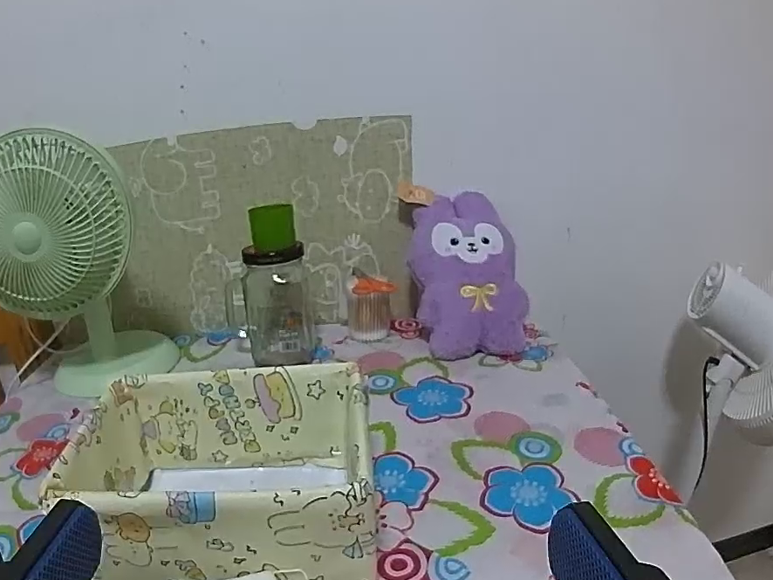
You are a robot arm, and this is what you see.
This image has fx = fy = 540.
> Determine the physical width of the purple plush rabbit at (471, 307). In centimetres, please. Just the number.
11.9
> Measure the straight-line distance from the fabric box at (166, 544) to the green desk fan at (40, 201). In centimetres, please. Just the number.
37.7
> what depth is the fabric box at (166, 544) at
In centimetres, please. Just the number.
28.6
> Which one is closer to the lens, the purple plush rabbit at (471, 307) or the green desk fan at (40, 201), in this image?
green desk fan
